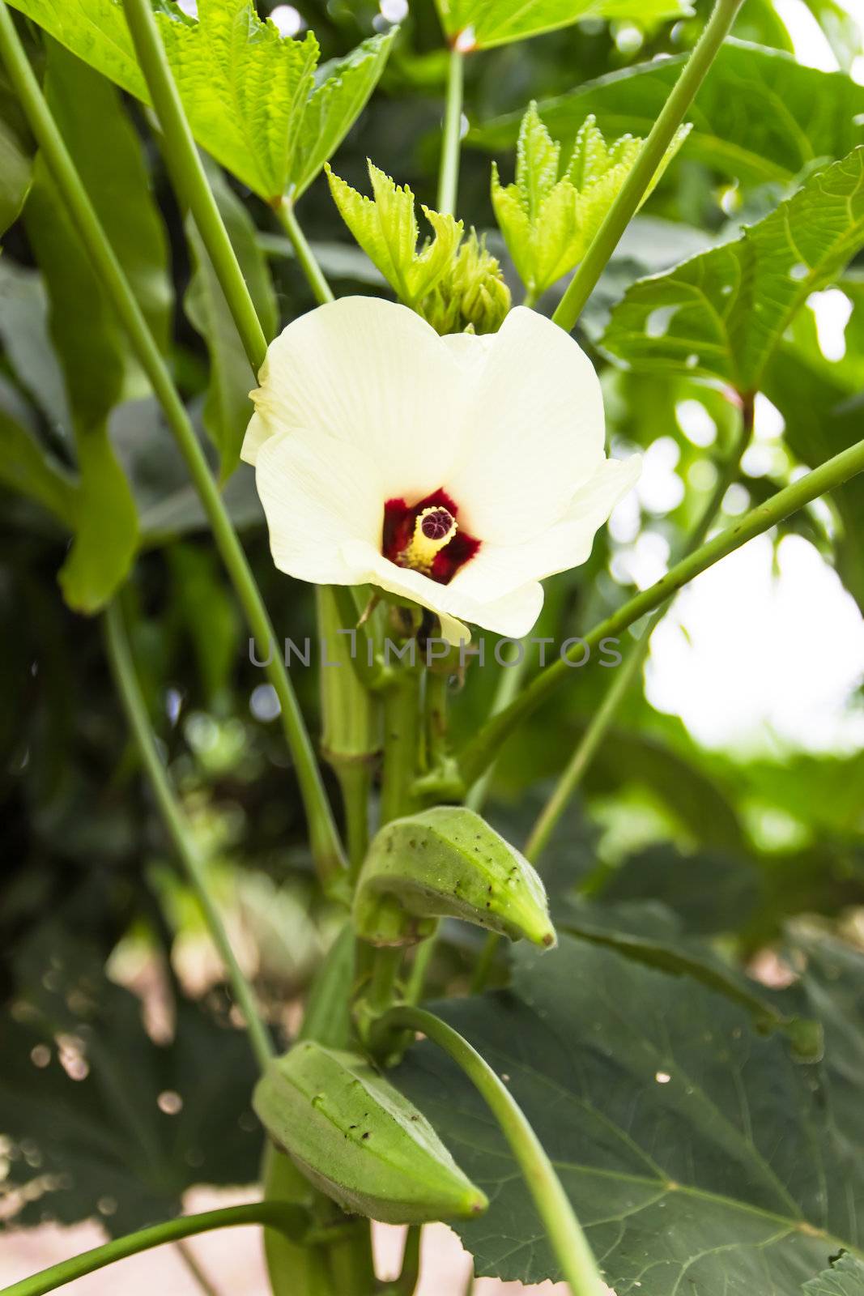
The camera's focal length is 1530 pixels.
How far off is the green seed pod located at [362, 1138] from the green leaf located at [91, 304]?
The distance is about 24.2 centimeters.

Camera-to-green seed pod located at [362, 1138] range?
Depth: 30.8 centimeters.

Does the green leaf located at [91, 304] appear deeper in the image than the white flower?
Yes

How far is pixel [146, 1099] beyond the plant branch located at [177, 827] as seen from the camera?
8.6 centimeters behind.

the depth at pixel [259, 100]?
Somewhere near 33.6 centimeters.

